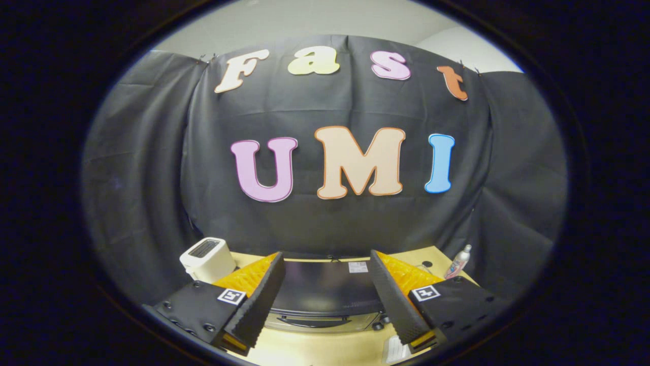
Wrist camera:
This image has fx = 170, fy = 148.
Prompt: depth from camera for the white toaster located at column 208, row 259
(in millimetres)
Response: It's 402 millimeters away.

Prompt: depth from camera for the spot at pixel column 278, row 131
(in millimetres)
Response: It's 604 millimeters away.

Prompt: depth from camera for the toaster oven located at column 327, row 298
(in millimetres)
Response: It's 284 millimeters away.

